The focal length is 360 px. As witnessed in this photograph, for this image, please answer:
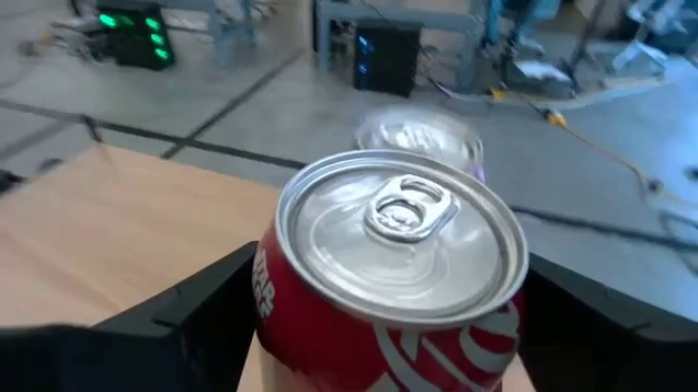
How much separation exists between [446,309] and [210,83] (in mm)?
2985

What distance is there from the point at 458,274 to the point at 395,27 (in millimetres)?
2676

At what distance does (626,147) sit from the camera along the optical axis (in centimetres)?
218.8

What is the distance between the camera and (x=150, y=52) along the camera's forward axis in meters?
2.78

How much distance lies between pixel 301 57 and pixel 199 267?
3196 mm

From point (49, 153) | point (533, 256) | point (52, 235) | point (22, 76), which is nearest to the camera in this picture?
point (533, 256)

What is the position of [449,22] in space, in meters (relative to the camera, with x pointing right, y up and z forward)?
(0.712, 1.224, 2.498)

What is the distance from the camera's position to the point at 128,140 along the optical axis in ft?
6.93

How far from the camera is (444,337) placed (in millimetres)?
69

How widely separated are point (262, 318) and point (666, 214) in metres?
2.29

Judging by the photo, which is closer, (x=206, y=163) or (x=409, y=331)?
(x=409, y=331)

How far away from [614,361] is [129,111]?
2836 mm

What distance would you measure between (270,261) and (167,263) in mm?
208

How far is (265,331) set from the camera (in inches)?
3.17

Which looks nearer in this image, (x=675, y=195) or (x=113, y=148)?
(x=113, y=148)

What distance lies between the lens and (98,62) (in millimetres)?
3007

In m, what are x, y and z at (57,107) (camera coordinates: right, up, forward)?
(-1.990, 0.602, 2.397)

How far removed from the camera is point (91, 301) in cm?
22.9

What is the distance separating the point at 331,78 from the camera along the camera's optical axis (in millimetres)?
2835

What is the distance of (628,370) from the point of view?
0.06 metres

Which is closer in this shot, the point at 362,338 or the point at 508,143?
the point at 362,338

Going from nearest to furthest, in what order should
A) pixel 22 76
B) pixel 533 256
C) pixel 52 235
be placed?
pixel 533 256
pixel 52 235
pixel 22 76

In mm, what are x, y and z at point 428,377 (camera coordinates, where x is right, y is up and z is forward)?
(16, -35, 69)
